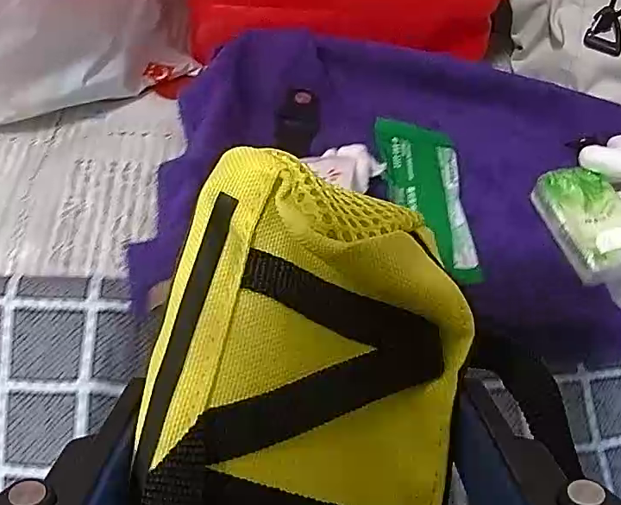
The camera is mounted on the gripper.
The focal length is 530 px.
What's nearer the camera in this picture, the spot at (216, 59) or the spot at (529, 319)?
It looks like the spot at (529, 319) is nearer.
What distance separates the spot at (85, 258) from the camera in mm?
Estimated at 267 mm.
Find the distance between the spot at (456, 54) and the camera. (in mm)
Depth: 376 mm.
Quick one: the spot at (141, 211) nearer the lens than the spot at (468, 448)? Return a boolean.
False
